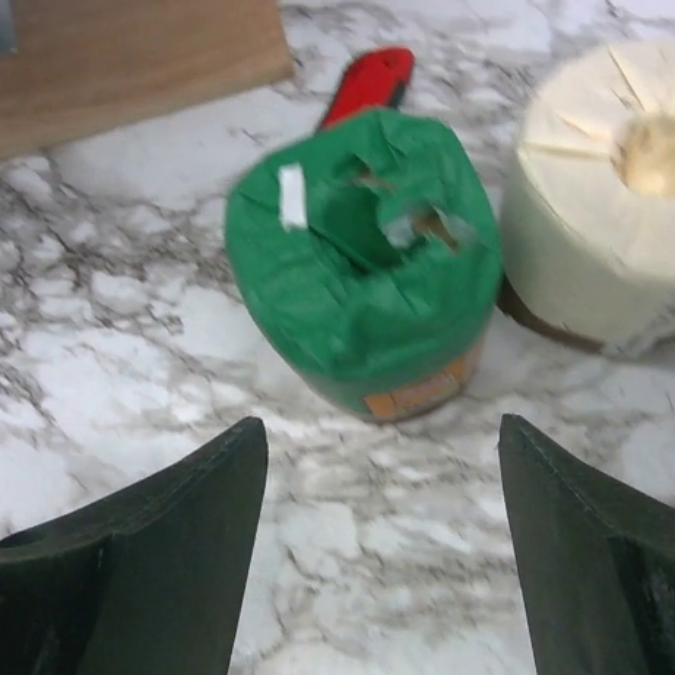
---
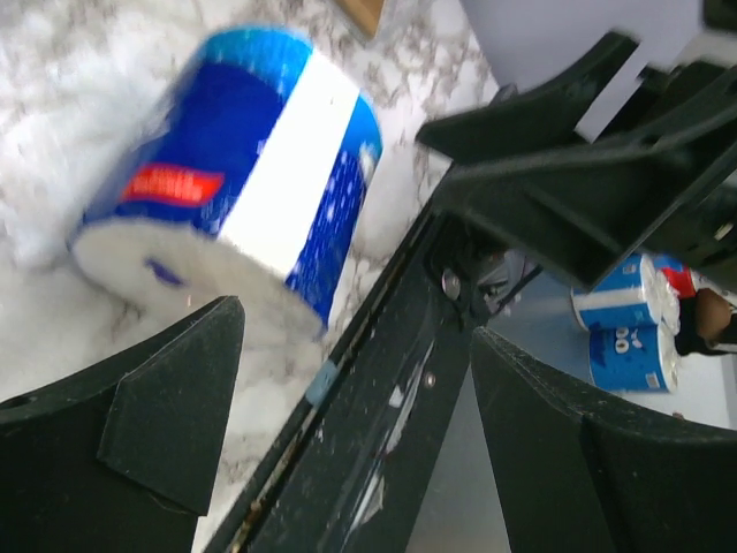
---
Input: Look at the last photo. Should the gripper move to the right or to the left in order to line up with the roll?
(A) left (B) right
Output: (A)
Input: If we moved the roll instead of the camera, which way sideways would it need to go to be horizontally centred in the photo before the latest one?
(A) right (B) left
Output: (B)
